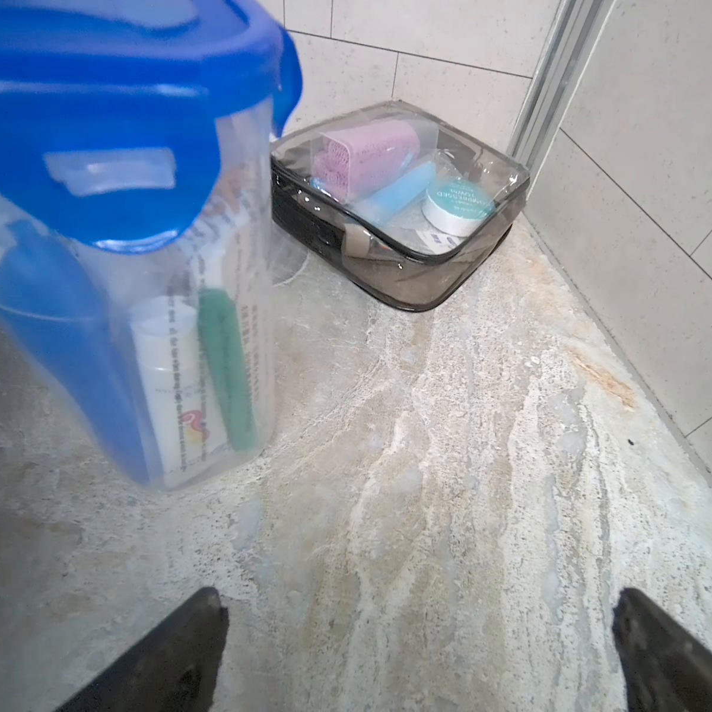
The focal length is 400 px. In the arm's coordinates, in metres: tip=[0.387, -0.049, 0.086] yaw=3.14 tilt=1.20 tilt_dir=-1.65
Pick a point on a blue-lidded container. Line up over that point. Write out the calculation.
Blue-lidded container: at (68, 129)
Where the gripper would land: (367, 665)
Error right in the picture ~ -0.066 m
Error up in the picture ~ 0.044 m
Picture right, in the arm's axes = (cos(yaw), sin(yaw)) = (cos(3.14), sin(3.14)) = (-1.000, 0.002)
Picture up, in the arm's axes = (-sin(yaw), cos(yaw)) = (-0.002, -1.000)
Move = error right * picture right + error up * picture up = -0.066 * (-1.000, 0.002) + 0.044 * (-0.002, -1.000) = (0.066, -0.044) m
Target = tip + move = (0.387, -0.049) + (0.066, -0.044) = (0.453, -0.093) m
Length of the move = sqrt(0.066**2 + (-0.044)**2) = 0.079 m
Already lined up (within 0.02 m)? 0.079 >= 0.02, so no
